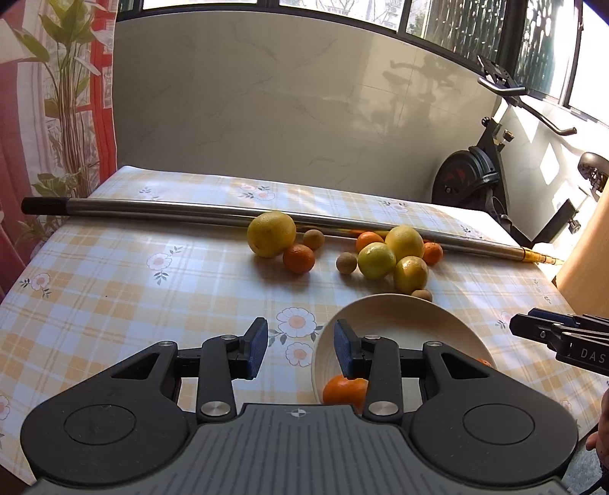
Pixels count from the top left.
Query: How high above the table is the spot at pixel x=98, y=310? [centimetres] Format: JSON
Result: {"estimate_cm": 0.0}
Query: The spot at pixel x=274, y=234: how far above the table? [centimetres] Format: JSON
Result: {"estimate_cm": 4.1}
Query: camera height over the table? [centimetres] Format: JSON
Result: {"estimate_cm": 22.2}
